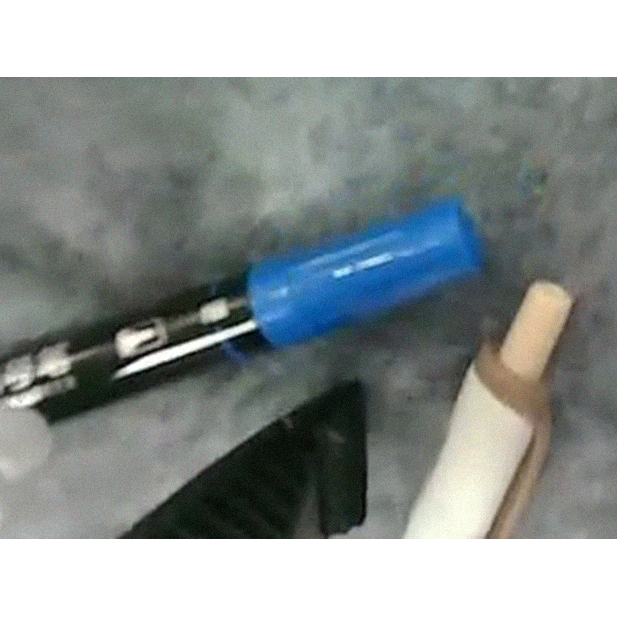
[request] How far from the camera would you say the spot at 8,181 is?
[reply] It's roughly 12.2 cm from the lens.
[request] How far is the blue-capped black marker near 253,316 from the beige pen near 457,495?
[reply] Approximately 3.7 cm.
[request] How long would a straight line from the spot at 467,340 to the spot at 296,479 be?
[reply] I get 2.9 cm.
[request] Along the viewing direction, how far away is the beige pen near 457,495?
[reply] 12.3 cm or so.
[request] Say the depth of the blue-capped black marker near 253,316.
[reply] Looks like 11.4 cm.
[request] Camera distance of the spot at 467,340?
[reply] Close to 12.1 cm.
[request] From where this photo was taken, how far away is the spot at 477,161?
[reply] Roughly 11.1 cm from the viewpoint.
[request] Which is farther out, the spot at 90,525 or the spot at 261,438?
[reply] Farther: the spot at 90,525
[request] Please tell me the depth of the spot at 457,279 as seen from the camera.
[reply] It's about 11.7 cm away.
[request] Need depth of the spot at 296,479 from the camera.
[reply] That's 11.4 cm.
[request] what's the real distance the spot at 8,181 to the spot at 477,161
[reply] 5.9 cm or so.
